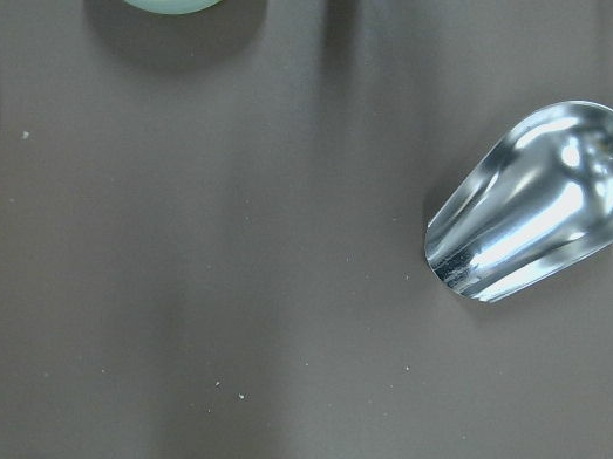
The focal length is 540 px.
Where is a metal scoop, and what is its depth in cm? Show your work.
Pixel: (562, 186)
Opposite edges: (529, 116), (597, 250)
Apparent size = sqrt((597 - 529)^2 + (250 - 116)^2) = 150 px
Actual size: about 9.8 cm
Distance from the camera = focal length * actual size / apparent size = 540 * 9.8 / 150 = 35.3 cm
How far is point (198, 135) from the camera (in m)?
0.39
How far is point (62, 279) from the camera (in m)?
0.39
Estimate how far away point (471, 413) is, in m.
0.38
